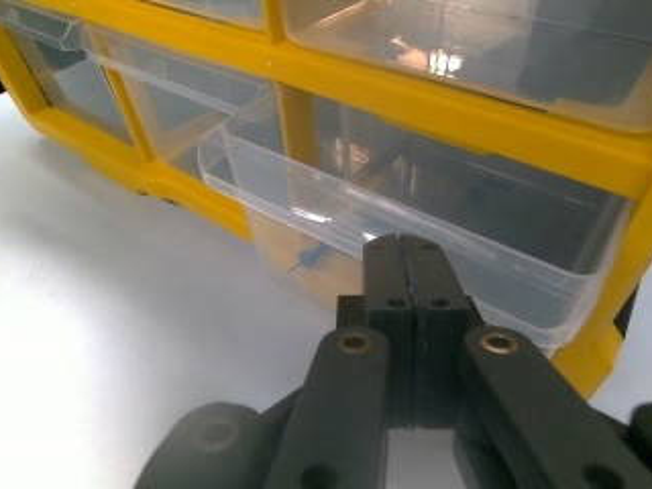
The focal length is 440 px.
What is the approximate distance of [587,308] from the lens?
9.1 cm

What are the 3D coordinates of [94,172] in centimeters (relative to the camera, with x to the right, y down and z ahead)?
(-15.6, -4.9, 31.2)

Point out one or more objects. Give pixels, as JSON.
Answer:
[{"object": "clear drawer", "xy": [418, 219]}]

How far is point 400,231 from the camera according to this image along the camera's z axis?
0.396ft

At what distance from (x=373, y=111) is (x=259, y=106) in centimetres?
4.7

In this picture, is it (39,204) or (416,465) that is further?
(39,204)

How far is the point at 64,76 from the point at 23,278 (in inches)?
4.99

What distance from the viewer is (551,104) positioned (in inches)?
4.22

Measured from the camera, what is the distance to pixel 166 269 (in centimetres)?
24.5

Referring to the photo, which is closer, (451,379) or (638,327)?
(451,379)

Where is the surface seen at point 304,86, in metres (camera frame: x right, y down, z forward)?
(-0.007, -0.052, 0.148)

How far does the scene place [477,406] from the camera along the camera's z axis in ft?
0.212

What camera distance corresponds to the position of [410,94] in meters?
0.124

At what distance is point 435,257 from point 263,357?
0.130m

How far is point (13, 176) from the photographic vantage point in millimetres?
313

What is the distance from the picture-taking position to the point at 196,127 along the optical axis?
0.224 m

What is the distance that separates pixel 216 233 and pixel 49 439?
0.407 feet

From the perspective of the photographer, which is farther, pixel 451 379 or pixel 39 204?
pixel 39 204
